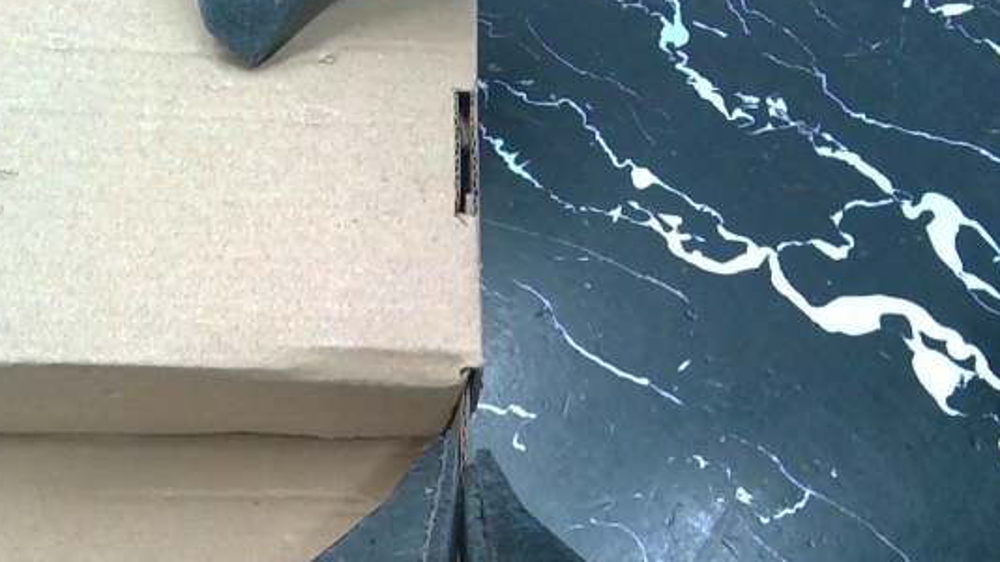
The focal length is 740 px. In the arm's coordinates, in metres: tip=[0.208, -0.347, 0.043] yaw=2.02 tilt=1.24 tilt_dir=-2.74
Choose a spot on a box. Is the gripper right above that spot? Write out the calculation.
Box: at (180, 274)
Going straight down, the gripper lands at: (447, 494)
Gap right in the picture: about -0.053 m
Gap up in the picture: about 0.028 m
Picture right, in the arm's axes = (cos(yaw), sin(yaw)) = (cos(2.02), sin(2.02)) = (-0.434, 0.901)
Picture up, in the arm's axes = (-sin(yaw), cos(yaw)) = (-0.901, -0.434)
Move = gap right * picture right + gap up * picture up = -0.053 * (-0.434, 0.901) + 0.028 * (-0.901, -0.434) = (-0.002, -0.060) m
New position = tip + move = (0.208, -0.347) + (-0.002, -0.060) = (0.206, -0.407) m
Length of the move = sqrt((-0.002)^2 + (-0.060)^2) = 0.060 m
Lined up (within 0.02 m)? 0.060 >= 0.02, so no
